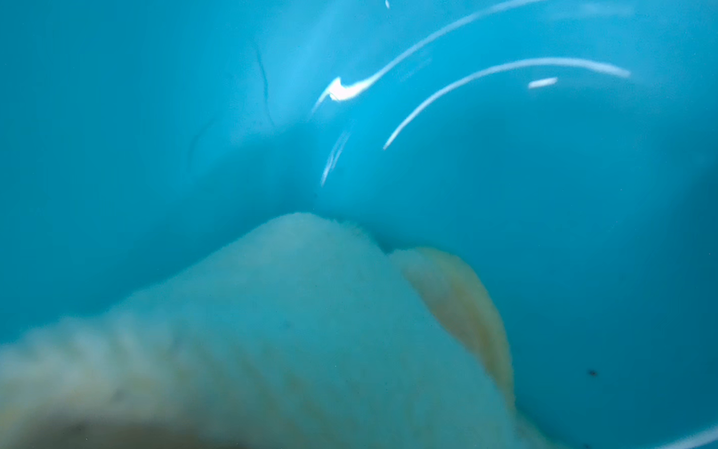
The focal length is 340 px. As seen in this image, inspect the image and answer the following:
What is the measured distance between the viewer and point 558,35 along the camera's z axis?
7.5cm

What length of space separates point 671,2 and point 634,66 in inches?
0.46

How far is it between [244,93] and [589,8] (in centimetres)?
7.6

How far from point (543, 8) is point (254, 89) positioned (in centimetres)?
6.5

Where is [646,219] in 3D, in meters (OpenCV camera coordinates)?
(0.066, -0.001, 0.081)

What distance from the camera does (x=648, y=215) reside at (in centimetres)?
8.0

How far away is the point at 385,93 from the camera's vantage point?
3.44 inches

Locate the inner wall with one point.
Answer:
(122, 82)

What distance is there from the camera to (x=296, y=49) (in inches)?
3.05

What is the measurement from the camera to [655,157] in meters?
0.08

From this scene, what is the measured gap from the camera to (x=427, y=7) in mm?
77

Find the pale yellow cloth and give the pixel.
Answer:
(304, 344)

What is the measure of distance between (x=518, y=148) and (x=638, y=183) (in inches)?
1.06

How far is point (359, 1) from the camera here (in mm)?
76

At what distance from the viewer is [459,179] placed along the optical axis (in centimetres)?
9.0

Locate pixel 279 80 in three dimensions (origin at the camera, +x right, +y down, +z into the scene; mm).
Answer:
(-19, -31, 79)
